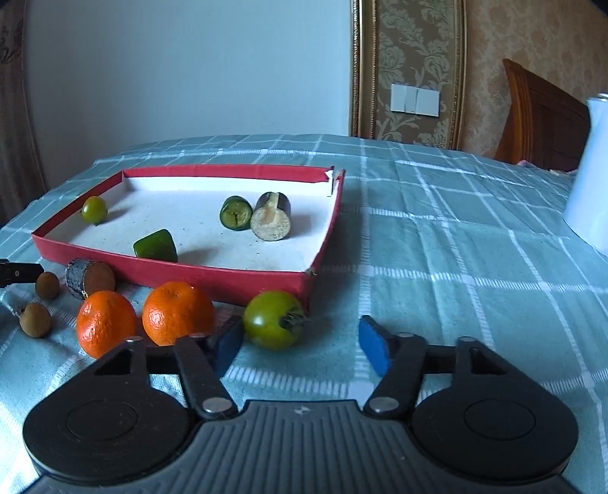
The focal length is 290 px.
Vertical direction of the tray at (189, 201) from the green tomato at (273, 318) in the frame: up
the tray at (189, 201) is the destination; in depth from the camera, the green tomato at (273, 318) goes farther
For the tray at (189, 201) to be centred across the width of the image, it must move to the right.
